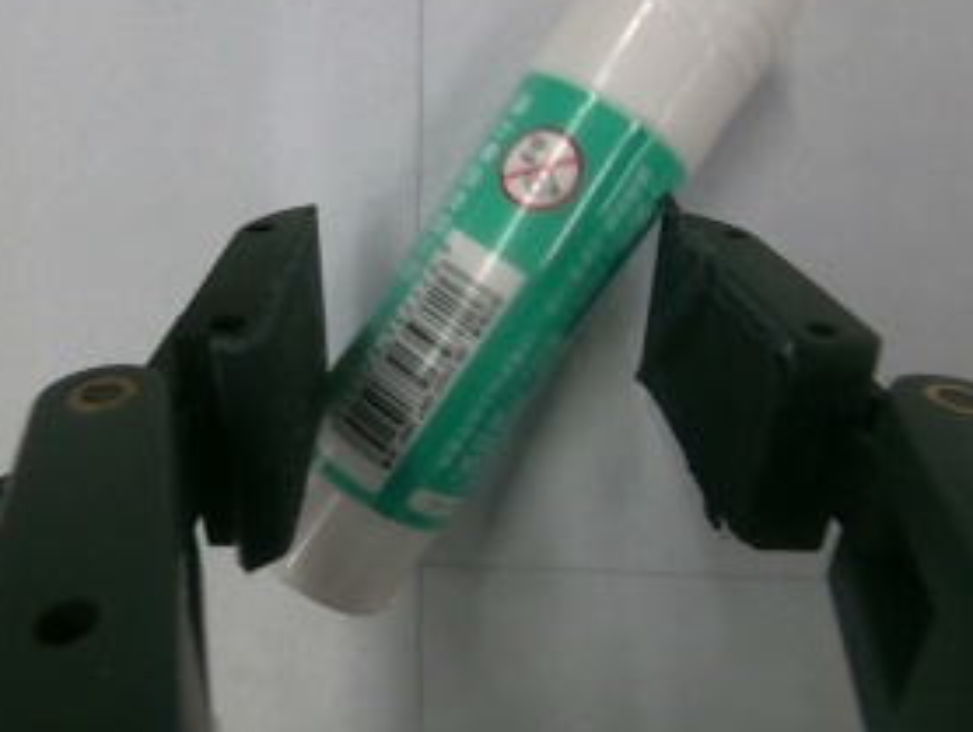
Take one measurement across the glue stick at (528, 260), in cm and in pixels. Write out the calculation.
True size ≈ 2.2 cm
Edges: (446, 204), (591, 303)
Size in the image = sqrt((591 - 446)^2 + (303 - 204)^2) = 176 px
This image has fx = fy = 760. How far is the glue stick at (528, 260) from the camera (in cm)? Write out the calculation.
Depth = focal length * true size / size in the image = 760 * 2.2 / 176 = 9.5 cm
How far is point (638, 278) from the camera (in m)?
0.112
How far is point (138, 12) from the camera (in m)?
0.121
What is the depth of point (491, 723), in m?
0.117
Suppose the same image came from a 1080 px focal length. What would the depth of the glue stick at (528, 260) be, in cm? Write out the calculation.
Depth = focal length * true size / size in the image = 1080 * 2.2 / 176 = 13.5 cm
